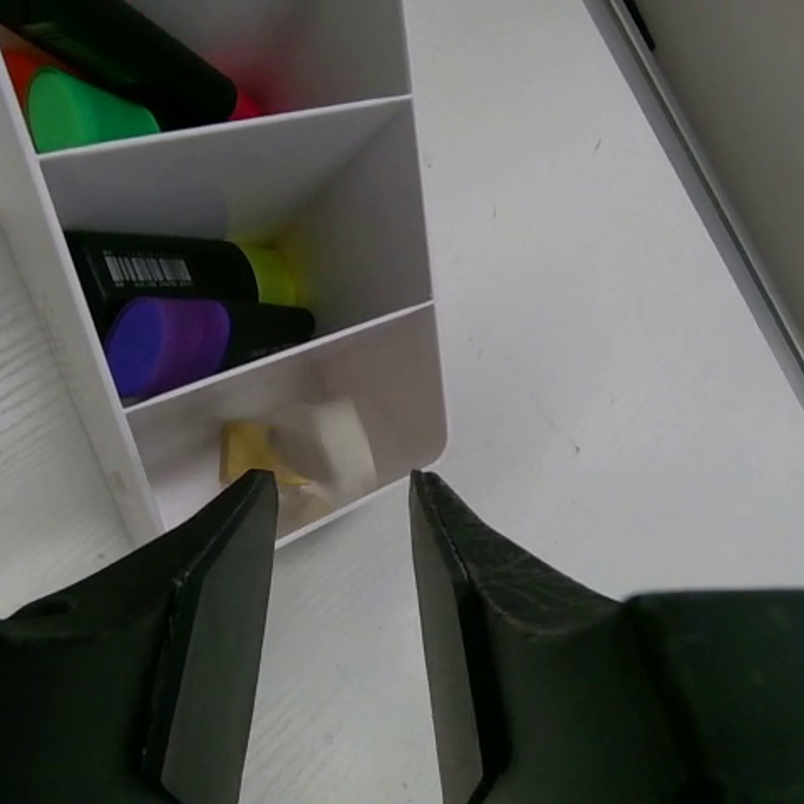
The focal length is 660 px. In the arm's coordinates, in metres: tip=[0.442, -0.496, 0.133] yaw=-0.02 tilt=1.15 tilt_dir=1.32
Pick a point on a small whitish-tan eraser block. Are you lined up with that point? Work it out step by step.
Small whitish-tan eraser block: at (248, 451)
Spot straight below the gripper: (218, 508)
Error right in the picture ≈ 0.007 m
Error up in the picture ≈ 0.020 m
Picture right, in the arm's axes = (cos(yaw), sin(yaw)) = (cos(-0.02), sin(-0.02)) = (1.000, -0.020)
Picture up, in the arm's axes = (-sin(yaw), cos(yaw)) = (0.020, 1.000)
Move = error right × picture right + error up × picture up = 0.007 × (1.000, -0.020) + 0.020 × (0.020, 1.000) = (0.007, 0.020) m
Target = tip + move = (0.442, -0.496) + (0.007, 0.020) = (0.449, -0.476) m
Distance to move = √(0.007² + 0.020²) = 0.021 m
Lined up (within 0.02 m)? 0.021 ≥ 0.02, so no
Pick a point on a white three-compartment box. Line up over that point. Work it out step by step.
White three-compartment box: at (315, 180)
Spot straight below the gripper: (218, 508)
Error right in the picture ≈ 0.005 m
Error up in the picture ≈ 0.095 m
Picture right, in the arm's axes = (cos(yaw), sin(yaw)) = (cos(-0.02), sin(-0.02)) = (1.000, -0.020)
Picture up, in the arm's axes = (-sin(yaw), cos(yaw)) = (0.020, 1.000)
Move = error right × picture right + error up × picture up = 0.005 × (1.000, -0.020) + 0.095 × (0.020, 1.000) = (0.007, 0.095) m
Target = tip + move = (0.442, -0.496) + (0.007, 0.095) = (0.449, -0.401) m
Distance to move = √(0.007² + 0.095²) = 0.095 m
Lined up before the move (within 0.02 m)? 0.095 ≥ 0.02, so no
